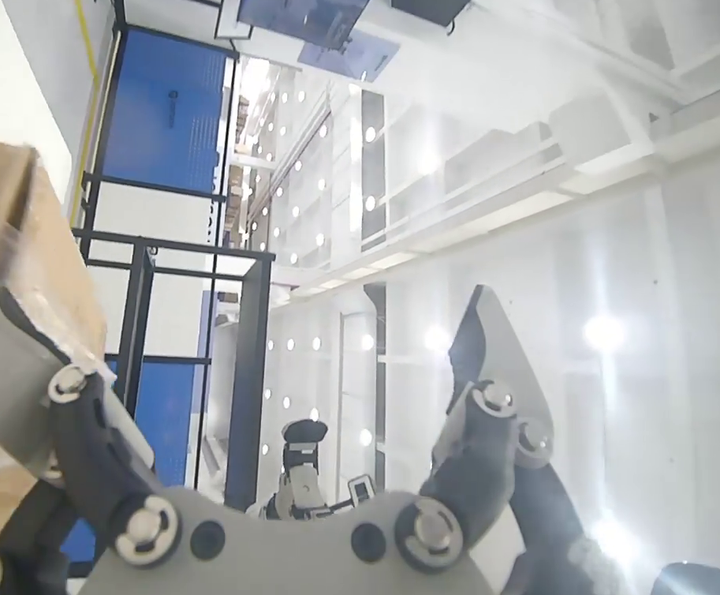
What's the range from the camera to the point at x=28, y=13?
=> Estimated at 1390 millimeters.
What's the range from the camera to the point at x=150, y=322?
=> Estimated at 2847 millimeters.
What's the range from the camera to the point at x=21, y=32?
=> Estimated at 1369 millimeters.
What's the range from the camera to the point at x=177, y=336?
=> Estimated at 2955 millimeters.
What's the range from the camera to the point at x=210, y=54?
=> Estimated at 3274 millimeters.
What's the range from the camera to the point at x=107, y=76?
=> Estimated at 2881 millimeters.
